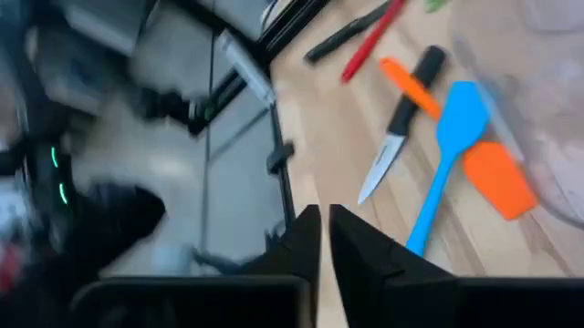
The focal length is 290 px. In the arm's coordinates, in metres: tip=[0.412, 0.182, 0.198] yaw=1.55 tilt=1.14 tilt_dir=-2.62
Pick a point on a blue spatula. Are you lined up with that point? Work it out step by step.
Blue spatula: pixel (463, 122)
Where the gripper would land, going straight down: (495, 272)
Gap right in the picture ≈ 0.019 m (measured parallel to the ground, though from here the point appears left of the landing spot)
Gap up in the picture ≈ 0.120 m
Picture right, in the arm's axes = (cos(yaw), sin(yaw)) = (cos(1.55), sin(1.55)) = (0.021, 1.000)
Picture up, in the arm's axes = (-sin(yaw), cos(yaw)) = (-1.000, 0.021)
Move = gap right · picture right + gap up · picture up = 0.019 · (0.021, 1.000) + 0.120 · (-1.000, 0.021) = (-0.120, 0.022) m
New position = tip + move = (0.412, 0.182) + (-0.120, 0.022) = (0.292, 0.204) m
Length of the move = √((-0.120)² + 0.022²) = 0.122 m
Lined up (within 0.02 m)? 0.122 ≥ 0.02, so no
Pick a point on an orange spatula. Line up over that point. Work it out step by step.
Orange spatula: pixel (491, 169)
Where the gripper would land, going straight down: (495, 272)
Gap right in the picture ≈ 0.022 m
Gap up in the picture ≈ 0.079 m
Picture right, in the arm's axes = (cos(yaw), sin(yaw)) = (cos(1.55), sin(1.55)) = (0.021, 1.000)
Picture up, in the arm's axes = (-sin(yaw), cos(yaw)) = (-1.000, 0.021)
Move = gap right · picture right + gap up · picture up = 0.022 · (0.021, 1.000) + 0.079 · (-1.000, 0.021) = (-0.079, 0.024) m
New position = tip + move = (0.412, 0.182) + (-0.079, 0.024) = (0.333, 0.206) m
Length of the move = √((-0.079)² + 0.024²) = 0.083 m
Lined up to begin with (within 0.02 m)? 0.083 ≥ 0.02, so no
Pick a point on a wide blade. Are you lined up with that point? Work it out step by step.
Wide blade: pixel (390, 147)
Where the gripper would land, going straight down: (495, 272)
Gap right in the picture ≈ -0.059 m
Gap up in the picture ≈ 0.138 m
Picture right, in the arm's axes = (cos(yaw), sin(yaw)) = (cos(1.55), sin(1.55)) = (0.021, 1.000)
Picture up, in the arm's axes = (-sin(yaw), cos(yaw)) = (-1.000, 0.021)
Move = gap right · picture right + gap up · picture up = -0.059 · (0.021, 1.000) + 0.138 · (-1.000, 0.021) = (-0.139, -0.056) m
New position = tip + move = (0.412, 0.182) + (-0.139, -0.056) = (0.273, 0.126) m
Length of the move = √((-0.139)² + (-0.056)²) = 0.150 m
Lined up (within 0.02 m)? 0.150 ≥ 0.02, so no
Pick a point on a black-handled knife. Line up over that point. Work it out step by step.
Black-handled knife: pixel (426, 69)
Where the gripper would land, going straight down: (495, 272)
Gap right in the picture ≈ 0.003 m
Gap up in the picture ≈ 0.201 m
Picture right, in the arm's axes = (cos(yaw), sin(yaw)) = (cos(1.55), sin(1.55)) = (0.021, 1.000)
Picture up, in the arm's axes = (-sin(yaw), cos(yaw)) = (-1.000, 0.021)
Move = gap right · picture right + gap up · picture up = 0.003 · (0.021, 1.000) + 0.201 · (-1.000, 0.021) = (-0.201, 0.007) m
New position = tip + move = (0.412, 0.182) + (-0.201, 0.007) = (0.211, 0.189) m
Length of the move = √((-0.201)² + 0.007²) = 0.201 m
Lined up to begin with (within 0.02 m)? 0.201 ≥ 0.02, so no
